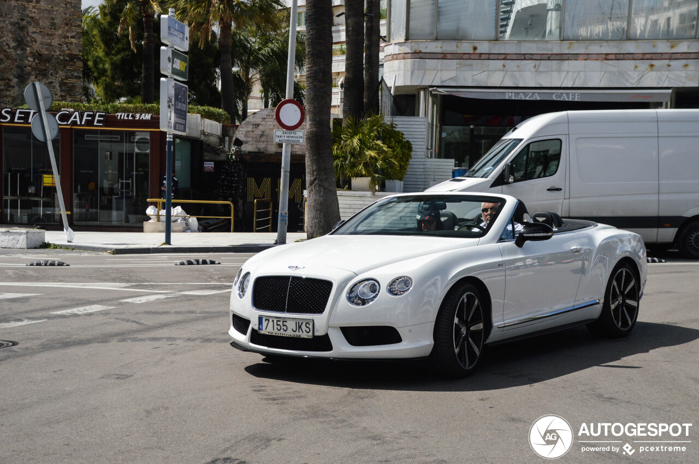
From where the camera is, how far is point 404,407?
191 inches

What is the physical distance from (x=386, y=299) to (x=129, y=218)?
69.7 ft

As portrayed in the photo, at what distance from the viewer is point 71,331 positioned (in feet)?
24.5

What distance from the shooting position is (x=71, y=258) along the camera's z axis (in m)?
15.6

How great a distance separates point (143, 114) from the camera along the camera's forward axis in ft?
80.9

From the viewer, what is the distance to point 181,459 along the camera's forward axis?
12.6ft

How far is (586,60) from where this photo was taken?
1029 inches

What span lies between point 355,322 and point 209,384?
3.68 ft

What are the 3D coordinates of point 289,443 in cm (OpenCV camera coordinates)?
(-32, 111, 411)

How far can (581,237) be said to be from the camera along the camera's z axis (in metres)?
7.07

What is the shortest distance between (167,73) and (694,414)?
1507cm

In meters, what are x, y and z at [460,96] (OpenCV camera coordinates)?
(3.64, -4.48, 25.86)

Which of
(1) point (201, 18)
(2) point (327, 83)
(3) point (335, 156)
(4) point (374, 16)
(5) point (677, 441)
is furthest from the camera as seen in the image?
(1) point (201, 18)

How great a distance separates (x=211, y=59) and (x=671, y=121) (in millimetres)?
38674

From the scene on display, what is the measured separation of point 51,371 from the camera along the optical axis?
19.0ft

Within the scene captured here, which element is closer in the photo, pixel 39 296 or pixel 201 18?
pixel 39 296

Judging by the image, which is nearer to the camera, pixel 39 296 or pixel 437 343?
pixel 437 343

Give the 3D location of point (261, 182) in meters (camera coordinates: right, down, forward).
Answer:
(-3.26, -1.82, 29.02)

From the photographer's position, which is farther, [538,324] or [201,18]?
[201,18]

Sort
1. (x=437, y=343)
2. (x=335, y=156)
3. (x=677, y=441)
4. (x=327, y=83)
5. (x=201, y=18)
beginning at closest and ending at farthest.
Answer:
(x=677, y=441)
(x=437, y=343)
(x=327, y=83)
(x=335, y=156)
(x=201, y=18)

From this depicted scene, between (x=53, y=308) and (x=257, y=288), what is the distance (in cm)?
416

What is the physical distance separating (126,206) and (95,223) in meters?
1.10

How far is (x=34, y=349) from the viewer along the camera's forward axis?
6590mm
